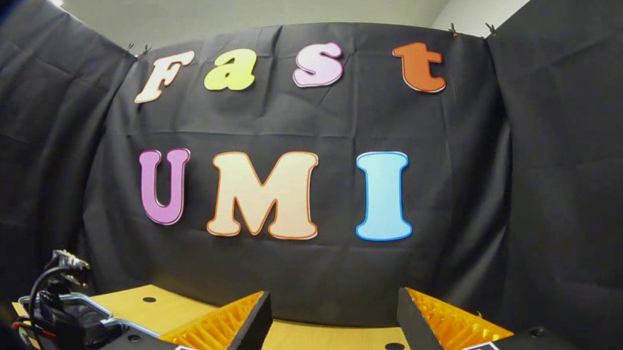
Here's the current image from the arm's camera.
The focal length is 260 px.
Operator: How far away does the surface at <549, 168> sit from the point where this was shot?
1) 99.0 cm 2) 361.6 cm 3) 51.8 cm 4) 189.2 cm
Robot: 3)
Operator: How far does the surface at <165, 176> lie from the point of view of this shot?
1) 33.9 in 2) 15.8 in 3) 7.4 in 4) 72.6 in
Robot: 1)
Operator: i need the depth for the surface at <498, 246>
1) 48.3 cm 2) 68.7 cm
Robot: 2)
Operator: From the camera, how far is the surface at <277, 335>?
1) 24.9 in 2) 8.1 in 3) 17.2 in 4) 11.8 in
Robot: 1)
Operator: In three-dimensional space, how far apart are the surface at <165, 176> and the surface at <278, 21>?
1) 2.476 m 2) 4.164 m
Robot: 1)
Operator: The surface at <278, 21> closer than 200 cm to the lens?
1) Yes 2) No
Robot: 2)
